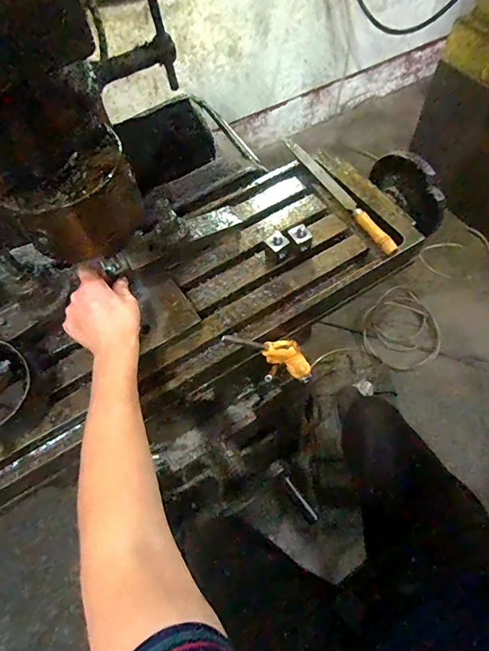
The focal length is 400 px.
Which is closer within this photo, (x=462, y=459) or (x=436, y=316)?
(x=462, y=459)

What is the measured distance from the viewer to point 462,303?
59.24 inches

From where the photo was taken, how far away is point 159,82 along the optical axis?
1.502 meters

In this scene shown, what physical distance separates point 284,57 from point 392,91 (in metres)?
0.727

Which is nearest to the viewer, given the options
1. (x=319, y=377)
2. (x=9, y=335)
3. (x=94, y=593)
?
(x=94, y=593)

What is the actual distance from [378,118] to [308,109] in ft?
1.551

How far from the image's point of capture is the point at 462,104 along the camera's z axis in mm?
1456

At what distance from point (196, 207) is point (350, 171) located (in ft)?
0.829

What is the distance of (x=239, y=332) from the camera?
1.662 ft

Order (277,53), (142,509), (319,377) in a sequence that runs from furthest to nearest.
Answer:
(277,53) → (319,377) → (142,509)

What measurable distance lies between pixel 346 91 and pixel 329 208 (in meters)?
1.715

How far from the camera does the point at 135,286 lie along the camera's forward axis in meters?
0.511

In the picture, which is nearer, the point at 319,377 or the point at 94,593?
the point at 94,593

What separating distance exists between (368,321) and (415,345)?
0.187 metres

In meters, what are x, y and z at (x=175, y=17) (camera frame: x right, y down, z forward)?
(-0.237, -1.059, 1.359)

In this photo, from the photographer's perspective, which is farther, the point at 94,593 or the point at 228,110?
the point at 228,110

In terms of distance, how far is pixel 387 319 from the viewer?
148.7 centimetres

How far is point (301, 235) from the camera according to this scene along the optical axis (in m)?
0.532

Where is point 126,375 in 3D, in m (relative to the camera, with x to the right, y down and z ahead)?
(-0.116, 0.049, 0.387)

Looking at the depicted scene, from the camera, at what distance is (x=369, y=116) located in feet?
6.999

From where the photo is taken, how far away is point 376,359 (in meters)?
1.445

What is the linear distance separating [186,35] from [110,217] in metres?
1.279

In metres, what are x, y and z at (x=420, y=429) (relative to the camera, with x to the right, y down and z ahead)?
(0.587, 0.346, 1.322)
